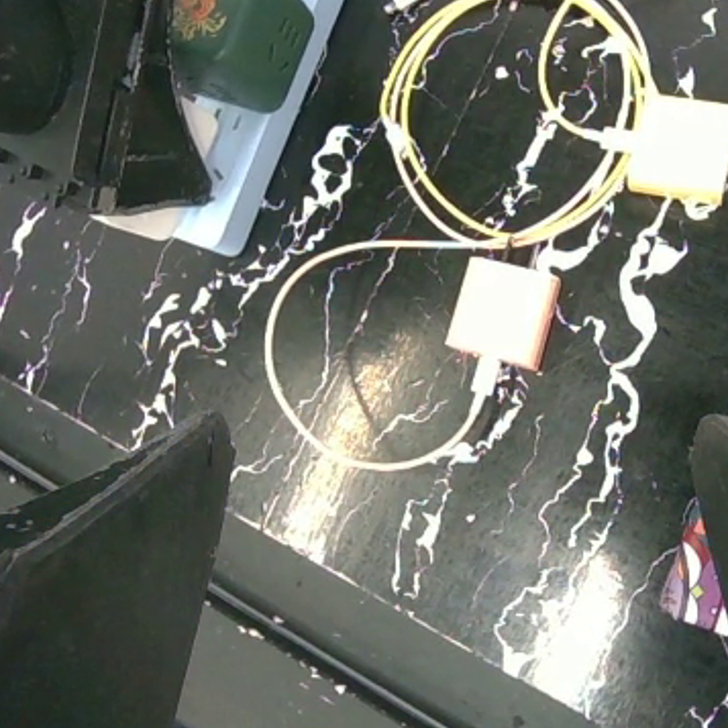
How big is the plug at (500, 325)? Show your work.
Physical size ≈ 4.5 cm
Edges: (491, 364), (515, 265)
Apparent size = √((515 − 491)² + (364 − 265)²) = 102 px
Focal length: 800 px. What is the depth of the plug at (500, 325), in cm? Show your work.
Depth = focal length × physical size / apparent size = 800 × 4.5 / 102 = 35.3 cm
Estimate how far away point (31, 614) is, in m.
0.081
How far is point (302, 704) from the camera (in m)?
0.373
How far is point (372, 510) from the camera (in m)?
0.381
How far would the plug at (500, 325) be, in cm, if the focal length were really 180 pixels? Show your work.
Depth = focal length × physical size / apparent size = 180 × 4.5 / 102 = 7.9 cm
